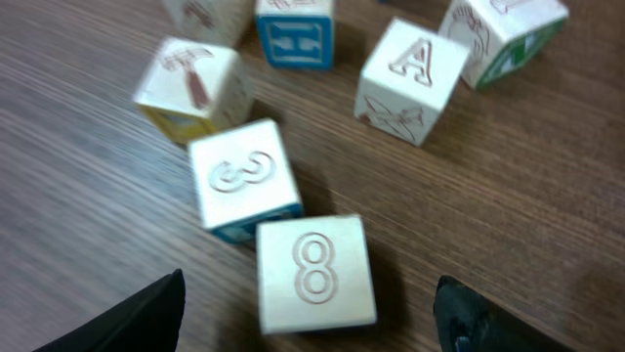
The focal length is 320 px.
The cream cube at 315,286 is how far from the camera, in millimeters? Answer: 89 mm
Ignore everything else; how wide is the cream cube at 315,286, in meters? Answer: 0.03 m
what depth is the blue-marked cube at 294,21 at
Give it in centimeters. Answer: 13 cm
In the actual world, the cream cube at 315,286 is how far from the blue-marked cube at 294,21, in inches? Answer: 4 in
